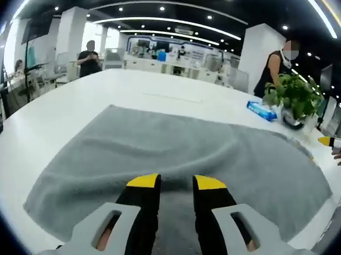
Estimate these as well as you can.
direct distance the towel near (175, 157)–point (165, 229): 0.12 m
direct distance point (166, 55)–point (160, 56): 0.16 m
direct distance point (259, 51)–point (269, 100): 2.95 m
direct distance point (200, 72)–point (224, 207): 2.78 m
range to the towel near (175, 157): 0.21 m
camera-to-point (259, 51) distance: 2.15 m
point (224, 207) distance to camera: 0.06 m
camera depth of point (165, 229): 0.10 m
